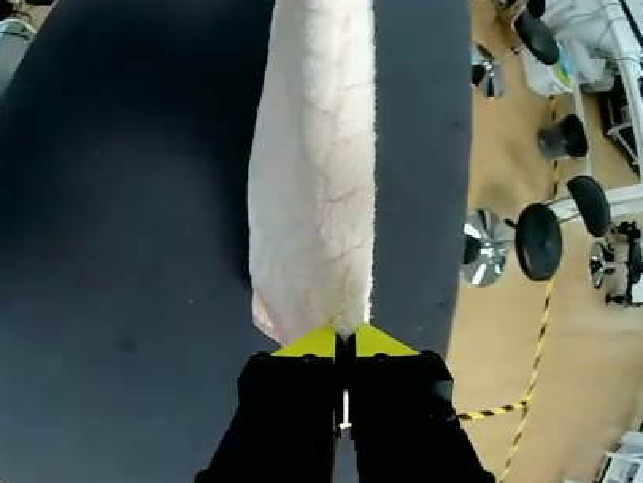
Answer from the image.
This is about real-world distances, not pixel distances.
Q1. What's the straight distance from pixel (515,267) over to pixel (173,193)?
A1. 165.8 centimeters.

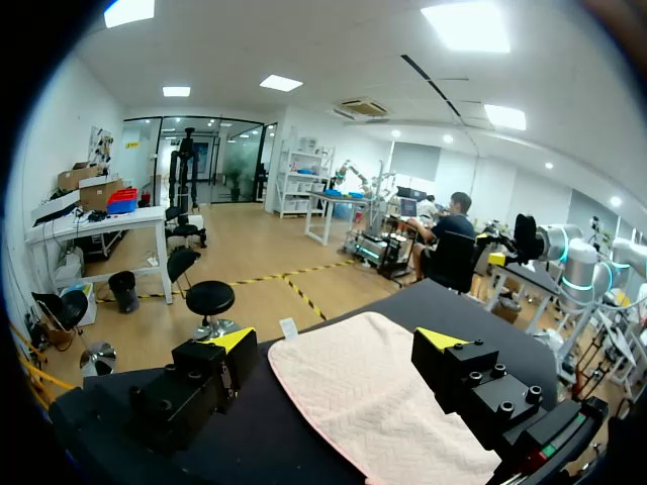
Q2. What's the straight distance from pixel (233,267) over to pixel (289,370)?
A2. 201.5 centimeters.

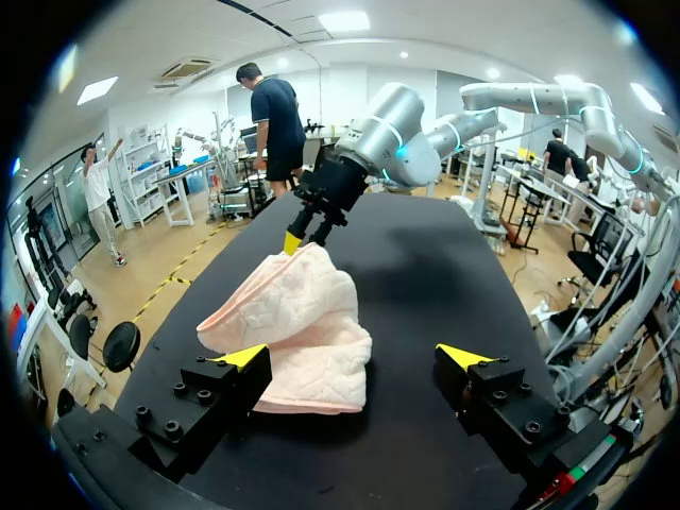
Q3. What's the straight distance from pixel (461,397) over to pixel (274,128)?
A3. 164.4 centimeters.

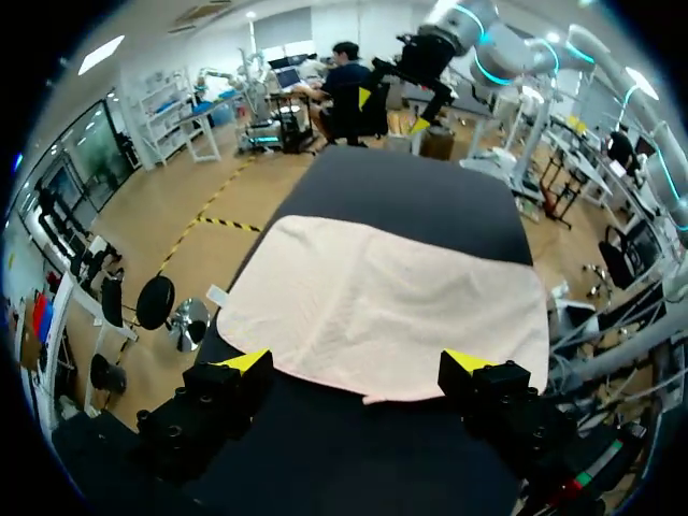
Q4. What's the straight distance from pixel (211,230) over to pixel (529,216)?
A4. 276.6 centimeters.

